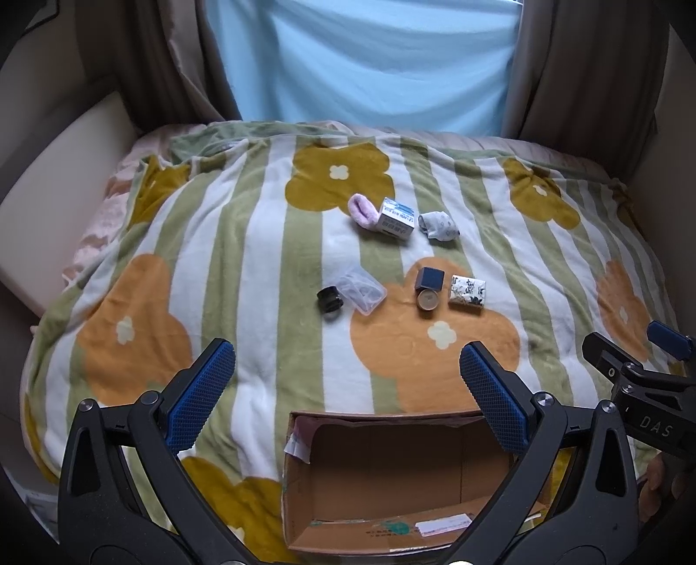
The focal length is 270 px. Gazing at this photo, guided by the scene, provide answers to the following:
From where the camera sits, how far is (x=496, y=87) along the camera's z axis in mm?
751

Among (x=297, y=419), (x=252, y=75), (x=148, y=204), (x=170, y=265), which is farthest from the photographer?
(x=252, y=75)

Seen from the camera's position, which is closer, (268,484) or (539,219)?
(268,484)

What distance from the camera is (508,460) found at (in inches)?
10.63

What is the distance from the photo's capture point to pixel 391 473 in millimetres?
279

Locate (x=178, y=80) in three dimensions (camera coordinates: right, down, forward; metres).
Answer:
(-0.539, -0.588, 0.563)

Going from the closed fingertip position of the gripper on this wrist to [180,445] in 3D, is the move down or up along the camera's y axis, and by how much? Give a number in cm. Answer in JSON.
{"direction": "down", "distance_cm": 2.0}

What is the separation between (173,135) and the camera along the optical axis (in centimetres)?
64.0

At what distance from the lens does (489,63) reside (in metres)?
0.677

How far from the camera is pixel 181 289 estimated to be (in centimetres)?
39.0

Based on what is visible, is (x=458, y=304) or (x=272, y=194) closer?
(x=458, y=304)

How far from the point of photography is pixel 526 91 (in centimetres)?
62.3

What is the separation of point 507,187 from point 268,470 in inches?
30.97

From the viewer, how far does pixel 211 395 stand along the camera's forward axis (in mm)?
82

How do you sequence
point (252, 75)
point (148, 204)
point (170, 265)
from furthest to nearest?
1. point (252, 75)
2. point (148, 204)
3. point (170, 265)

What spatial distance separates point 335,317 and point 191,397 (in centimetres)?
36.2

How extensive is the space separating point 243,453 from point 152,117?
1.068 metres

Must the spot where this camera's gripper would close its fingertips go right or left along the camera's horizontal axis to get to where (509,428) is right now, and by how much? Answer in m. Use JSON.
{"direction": "right", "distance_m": 0.051}

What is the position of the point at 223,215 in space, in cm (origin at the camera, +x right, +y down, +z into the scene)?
(-24.2, -9.9, 47.4)

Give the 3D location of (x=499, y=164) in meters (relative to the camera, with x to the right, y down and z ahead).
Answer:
(0.424, -0.288, 0.632)

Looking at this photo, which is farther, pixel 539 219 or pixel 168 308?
pixel 539 219

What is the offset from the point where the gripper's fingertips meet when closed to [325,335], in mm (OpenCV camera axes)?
(-37, 72, 276)

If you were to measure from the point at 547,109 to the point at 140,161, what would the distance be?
130.6 cm

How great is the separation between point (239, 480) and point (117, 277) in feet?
1.376

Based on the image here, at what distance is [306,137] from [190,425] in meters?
0.722

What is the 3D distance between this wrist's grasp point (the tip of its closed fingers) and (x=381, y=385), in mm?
264

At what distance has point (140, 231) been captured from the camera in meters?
0.427
